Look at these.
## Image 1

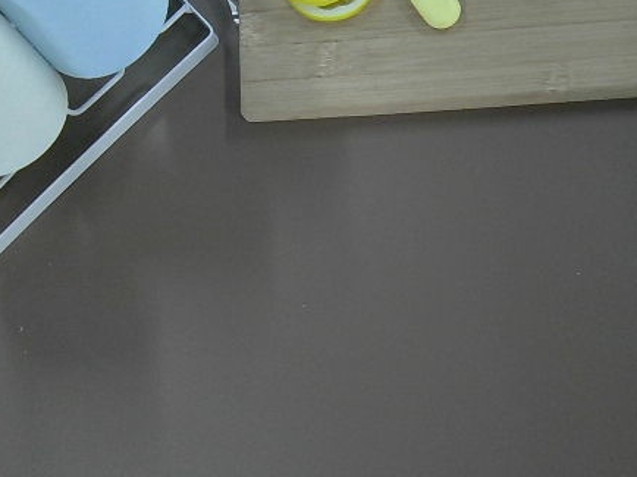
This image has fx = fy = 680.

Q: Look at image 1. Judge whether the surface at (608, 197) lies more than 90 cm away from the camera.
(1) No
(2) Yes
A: (1) No
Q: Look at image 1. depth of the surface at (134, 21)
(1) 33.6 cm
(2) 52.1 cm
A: (1) 33.6 cm
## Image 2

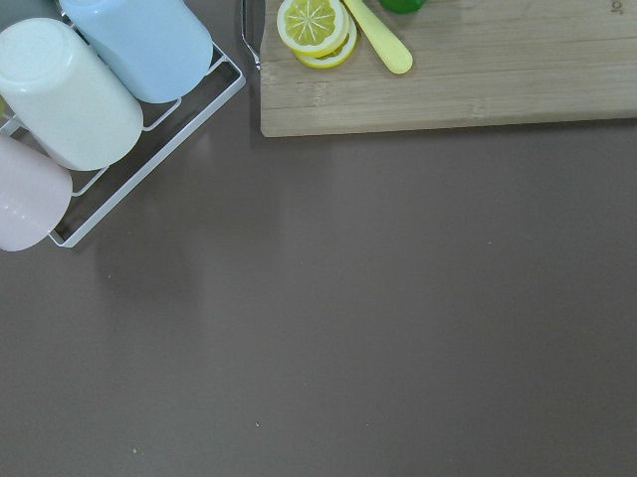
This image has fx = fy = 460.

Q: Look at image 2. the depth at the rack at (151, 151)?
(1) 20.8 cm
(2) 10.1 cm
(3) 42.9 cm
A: (3) 42.9 cm
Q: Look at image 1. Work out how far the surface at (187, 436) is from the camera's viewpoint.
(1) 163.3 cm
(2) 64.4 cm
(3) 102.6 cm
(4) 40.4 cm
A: (4) 40.4 cm
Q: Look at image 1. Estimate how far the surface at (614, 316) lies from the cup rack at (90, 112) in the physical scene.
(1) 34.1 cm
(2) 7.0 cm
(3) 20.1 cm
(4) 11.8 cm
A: (1) 34.1 cm
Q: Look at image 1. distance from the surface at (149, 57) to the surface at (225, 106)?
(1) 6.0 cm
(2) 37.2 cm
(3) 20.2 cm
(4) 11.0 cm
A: (1) 6.0 cm
